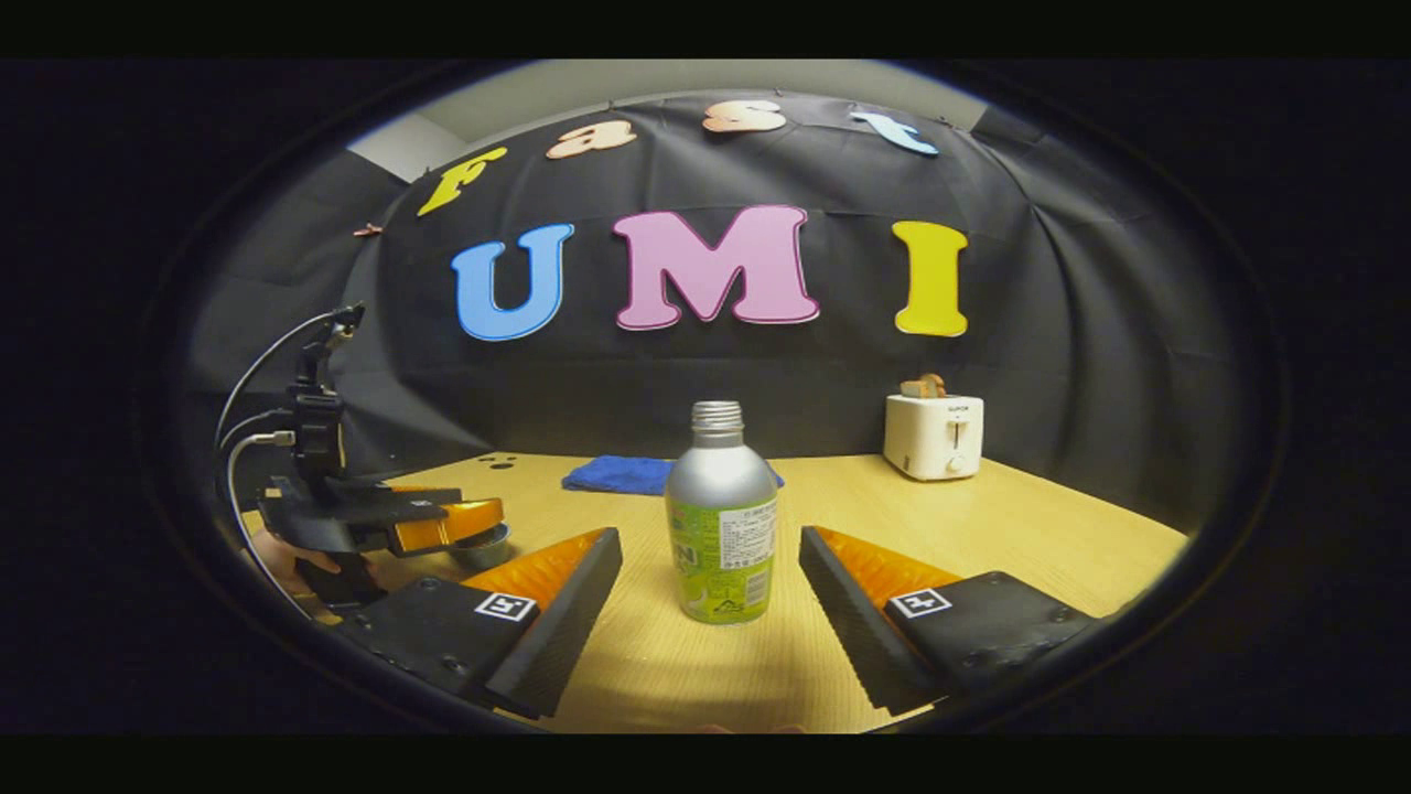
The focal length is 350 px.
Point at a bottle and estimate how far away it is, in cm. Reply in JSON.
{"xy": [722, 494], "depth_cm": 17.6}
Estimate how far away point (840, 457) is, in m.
0.673
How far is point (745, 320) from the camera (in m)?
0.609
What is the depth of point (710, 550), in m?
0.182
